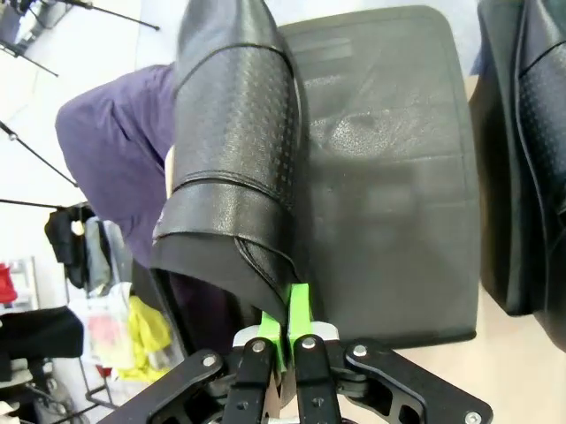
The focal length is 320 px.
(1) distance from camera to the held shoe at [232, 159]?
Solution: 4.9 inches
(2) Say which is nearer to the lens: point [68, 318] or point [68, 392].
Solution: point [68, 318]
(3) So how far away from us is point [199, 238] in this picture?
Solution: 4.4 inches
